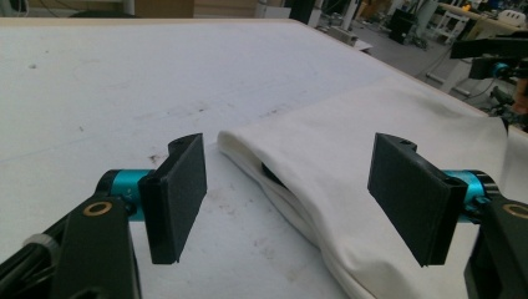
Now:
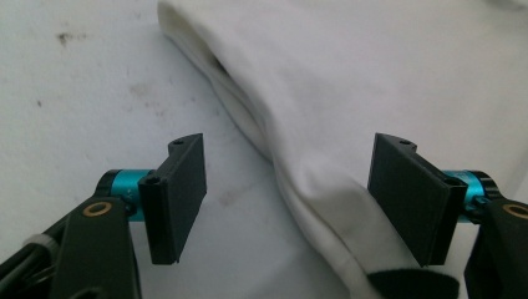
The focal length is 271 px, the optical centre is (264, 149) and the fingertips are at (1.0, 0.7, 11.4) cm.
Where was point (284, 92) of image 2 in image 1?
[321, 194]
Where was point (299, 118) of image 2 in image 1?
[334, 212]
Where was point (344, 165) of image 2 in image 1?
[368, 243]
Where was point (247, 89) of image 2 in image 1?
[297, 194]
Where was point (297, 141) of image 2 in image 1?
[335, 229]
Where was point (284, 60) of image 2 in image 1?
[316, 170]
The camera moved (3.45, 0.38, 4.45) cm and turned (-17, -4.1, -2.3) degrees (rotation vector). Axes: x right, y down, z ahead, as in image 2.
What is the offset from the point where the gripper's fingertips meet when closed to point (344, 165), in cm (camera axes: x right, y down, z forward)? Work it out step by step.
Match in image 1: (368, 243)
Lens distortion: small
With the camera's turn undone = (368, 243) rotated by (17, 4.1, 2.3) degrees = (382, 165)
Shift in x = 382 - 344 = 38 px
Pixels from centre = 382 - 264 = 118 px
Depth = (focal length * move right - pixels from centre * move ahead) / shift = (271 * 3.45 - 118 * 4.45) / 38 = (934.95 - 525.1) / 38 = 409.85 / 38 = 10.8 cm
Right of the camera = (x - centre x) * depth / focal length = (344 - 264) * 10.8 / 271 = 3.2 cm
Down from the camera = (y - centre y) * depth / focal length = (165 - 149) * 10.8 / 271 = 0.6 cm
Offset = (right, down, depth) - fingertips = (3.2, 0.6, 10.8) - (1.0, 0.7, 11.4) = (2.2, -0.1, -0.6) cm
Would closing now pinch that exact spot? maybe
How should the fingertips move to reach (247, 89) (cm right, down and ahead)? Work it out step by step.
Match in image 1: (297, 194)
Lens distortion: small
With the camera's turn undone = (297, 194) rotated by (17, 4.1, 2.3) degrees = (317, 115)
Shift in x = 317 - 247 = 70 px
Pixels from centre = 317 - 264 = 53 px
Depth = (focal length * move right - pixels from centre * move ahead) / shift = (271 * 3.45 - 53 * 4.45) / 70 = (934.95 - 235.85) / 70 = 699.1 / 70 = 10.0 cm
Right of the camera = (x - centre x) * depth / focal length = (247 - 264) * 10.0 / 271 = -0.6 cm
Down from the camera = (y - centre y) * depth / focal length = (89 - 149) * 10.0 / 271 = -2.2 cm
Offset = (right, down, depth) - fingertips = (-0.6, -2.2, 10.0) - (1.0, 0.7, 11.4) = (-1.6, -2.9, -1.4) cm
Would closing now pinch that exact spot? no
